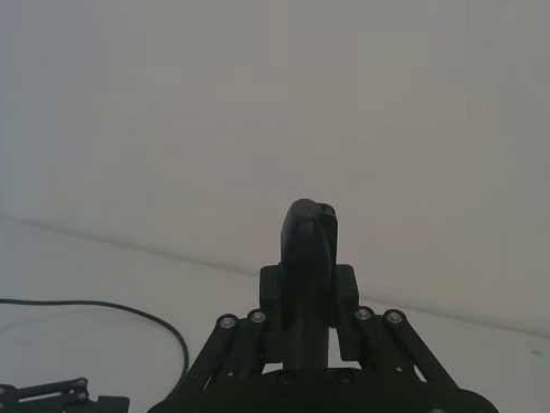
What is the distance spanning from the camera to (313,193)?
1.827 ft

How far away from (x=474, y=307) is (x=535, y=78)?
0.891 feet

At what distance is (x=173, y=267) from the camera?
63.4 cm

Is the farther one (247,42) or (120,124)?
(120,124)

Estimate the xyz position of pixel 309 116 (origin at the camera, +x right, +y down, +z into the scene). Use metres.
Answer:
(0.043, -0.110, 0.526)

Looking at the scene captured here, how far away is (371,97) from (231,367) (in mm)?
422

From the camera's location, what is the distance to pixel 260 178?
1.894 ft

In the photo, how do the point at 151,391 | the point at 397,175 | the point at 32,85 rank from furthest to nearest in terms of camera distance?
1. the point at 32,85
2. the point at 397,175
3. the point at 151,391

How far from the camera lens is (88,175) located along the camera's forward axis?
2.250 ft

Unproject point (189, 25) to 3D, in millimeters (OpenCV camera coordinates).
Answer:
(-108, -229, 546)

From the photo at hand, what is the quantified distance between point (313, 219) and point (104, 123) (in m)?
0.576

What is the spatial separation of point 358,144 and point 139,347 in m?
0.331

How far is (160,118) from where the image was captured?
605mm

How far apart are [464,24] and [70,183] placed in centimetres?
61.0

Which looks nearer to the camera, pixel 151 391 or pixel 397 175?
pixel 151 391

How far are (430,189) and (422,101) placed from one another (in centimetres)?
10.2

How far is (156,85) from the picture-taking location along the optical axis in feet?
1.938

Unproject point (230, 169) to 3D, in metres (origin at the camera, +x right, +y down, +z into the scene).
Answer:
(-0.060, -0.050, 0.589)

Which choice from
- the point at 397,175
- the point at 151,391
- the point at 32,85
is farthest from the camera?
the point at 32,85

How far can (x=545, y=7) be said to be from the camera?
408 millimetres

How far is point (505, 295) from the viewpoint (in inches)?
20.00

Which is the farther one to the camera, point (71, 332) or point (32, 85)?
point (32, 85)

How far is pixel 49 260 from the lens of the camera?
0.645 meters
